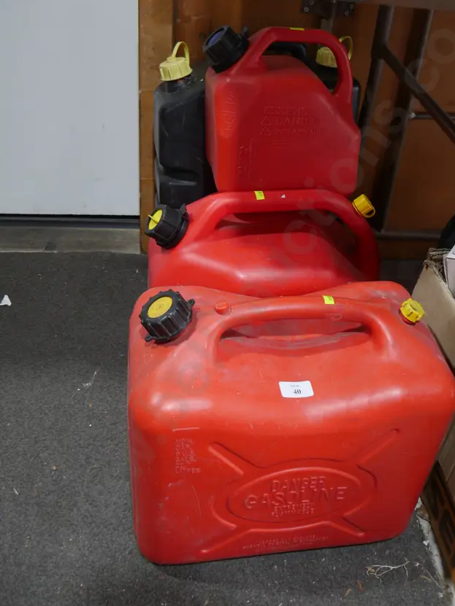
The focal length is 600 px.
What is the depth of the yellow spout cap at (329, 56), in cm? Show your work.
Opposite edges: (315, 62), (352, 44)
Actual size ≈ 9.3 cm
Size in pixels = sqrt((352 - 315)^2 + (62 - 44)^2) = 41 px
Depth = focal length * actual size / size in pixels = 600 * 9.3 / 41 = 136.1 cm
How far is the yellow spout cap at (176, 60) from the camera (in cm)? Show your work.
Opposite edges: (176, 42), (176, 80)
Actual size ≈ 8.1 cm
Size in pixels = 80 - 42 = 38 px
Depth = focal length * actual size / size in pixels = 600 * 8.1 / 38 = 127.9 cm
